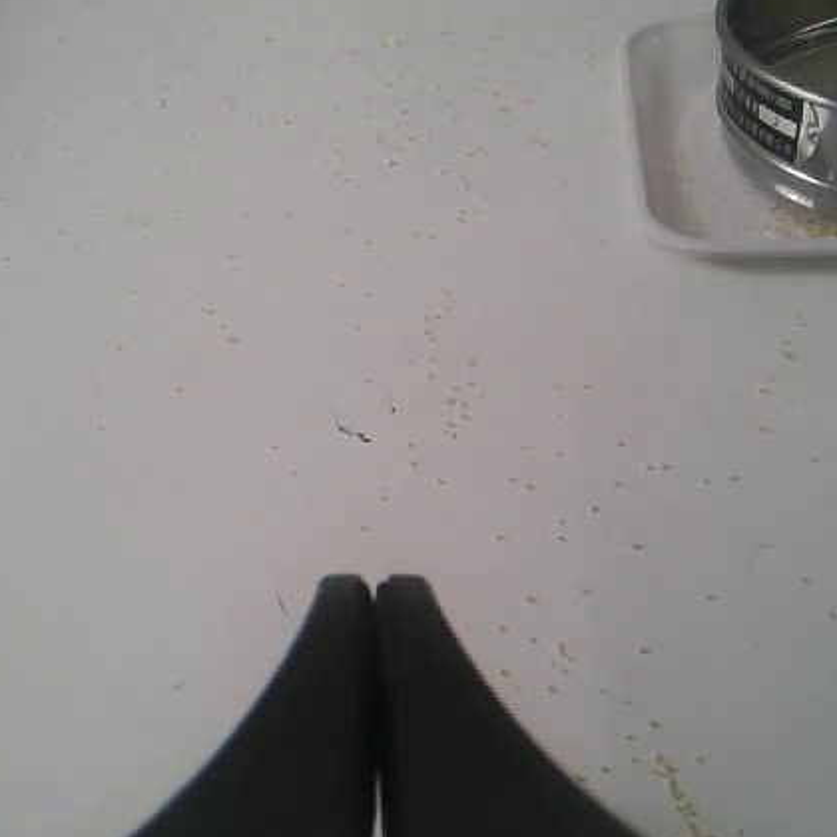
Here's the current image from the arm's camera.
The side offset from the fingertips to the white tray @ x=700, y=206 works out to 13.8 cm to the right.
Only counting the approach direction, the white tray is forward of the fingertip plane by 30.2 cm.
